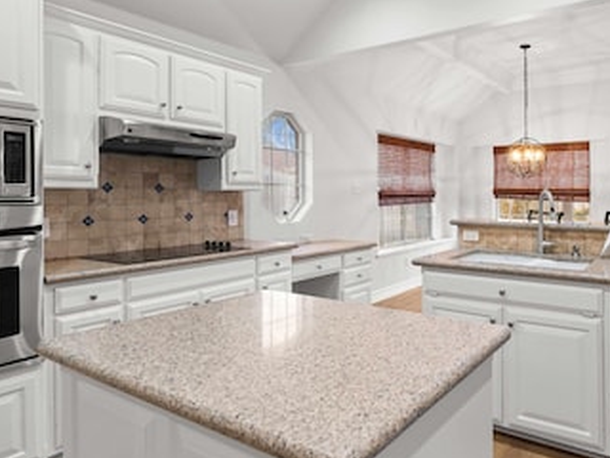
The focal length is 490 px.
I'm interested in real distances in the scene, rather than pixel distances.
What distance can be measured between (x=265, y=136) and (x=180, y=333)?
3485mm

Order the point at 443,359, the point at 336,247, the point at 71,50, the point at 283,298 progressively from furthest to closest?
the point at 336,247
the point at 71,50
the point at 283,298
the point at 443,359

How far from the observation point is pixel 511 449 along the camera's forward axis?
7.30 feet

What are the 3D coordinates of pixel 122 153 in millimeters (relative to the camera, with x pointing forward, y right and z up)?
(3576, -1119, 490)

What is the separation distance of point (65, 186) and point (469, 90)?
5.41 metres

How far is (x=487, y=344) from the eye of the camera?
108 cm

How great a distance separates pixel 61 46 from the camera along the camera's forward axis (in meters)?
2.92

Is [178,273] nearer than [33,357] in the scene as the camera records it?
No

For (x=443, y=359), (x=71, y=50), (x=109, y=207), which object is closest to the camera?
(x=443, y=359)

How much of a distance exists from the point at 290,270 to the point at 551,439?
2.16 m

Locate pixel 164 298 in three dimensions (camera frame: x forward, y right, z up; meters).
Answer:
(2.98, -0.73, -0.39)

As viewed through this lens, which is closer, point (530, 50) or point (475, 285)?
point (475, 285)

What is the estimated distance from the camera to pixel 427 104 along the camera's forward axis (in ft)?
21.4

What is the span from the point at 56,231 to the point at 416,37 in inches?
103

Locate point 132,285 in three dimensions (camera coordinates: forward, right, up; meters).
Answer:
(2.86, -0.85, -0.30)

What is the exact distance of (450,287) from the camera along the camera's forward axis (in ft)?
8.07

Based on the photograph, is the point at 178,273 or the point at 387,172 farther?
the point at 387,172

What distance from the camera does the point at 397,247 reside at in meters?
6.13

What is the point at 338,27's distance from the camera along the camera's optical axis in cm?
400

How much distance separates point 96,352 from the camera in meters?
1.25

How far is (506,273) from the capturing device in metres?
2.22

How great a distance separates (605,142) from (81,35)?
19.5 feet

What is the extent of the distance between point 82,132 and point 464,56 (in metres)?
4.30
